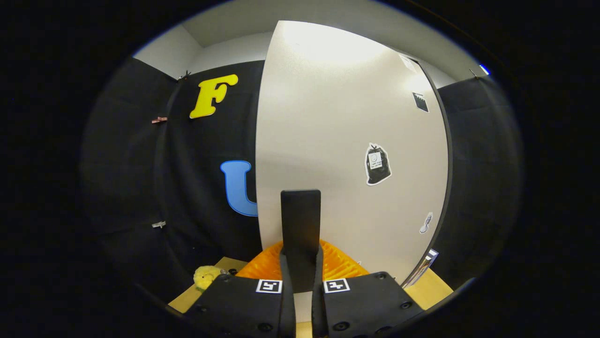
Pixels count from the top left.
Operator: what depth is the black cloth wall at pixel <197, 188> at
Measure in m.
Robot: 0.655 metres
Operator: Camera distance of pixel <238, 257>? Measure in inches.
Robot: 26.5 inches
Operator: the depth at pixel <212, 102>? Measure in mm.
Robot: 669 millimetres
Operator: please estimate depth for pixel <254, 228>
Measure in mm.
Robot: 676 millimetres
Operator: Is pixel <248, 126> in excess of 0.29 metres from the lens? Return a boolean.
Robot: True
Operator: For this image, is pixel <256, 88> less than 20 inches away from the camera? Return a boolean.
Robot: False
